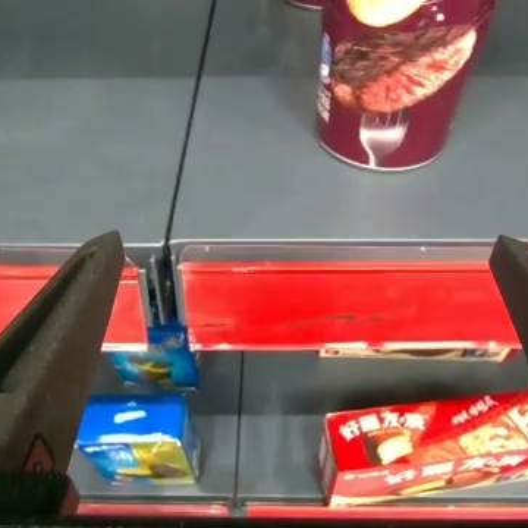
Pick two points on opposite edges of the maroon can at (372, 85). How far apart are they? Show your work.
Actual size ~ 6.0 cm
Edges: (320, 85), (462, 85)
Size in the image = 462 - 320 = 142 px
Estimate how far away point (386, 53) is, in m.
0.186
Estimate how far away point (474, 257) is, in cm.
19.6
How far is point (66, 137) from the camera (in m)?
0.246
